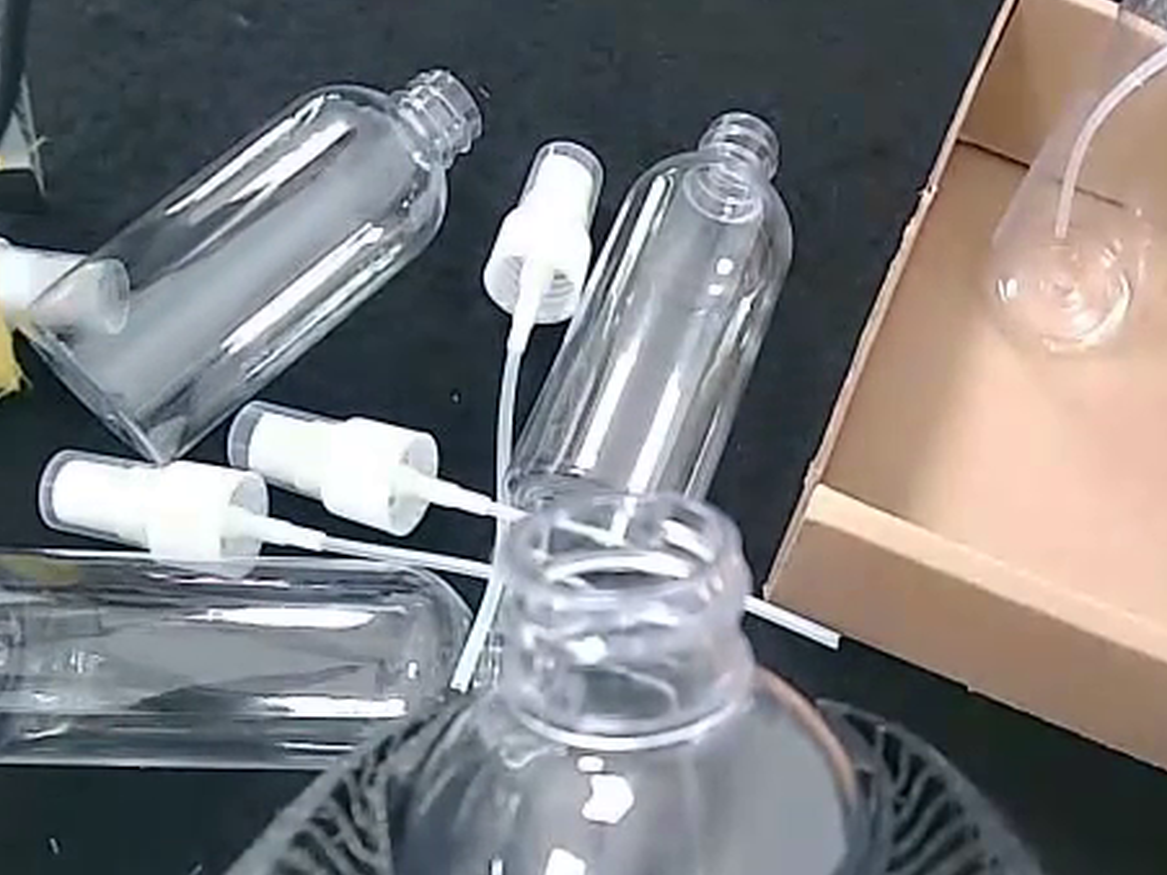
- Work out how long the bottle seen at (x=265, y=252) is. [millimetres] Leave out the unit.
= 115
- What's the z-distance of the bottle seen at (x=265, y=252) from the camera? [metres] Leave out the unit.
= 0.257
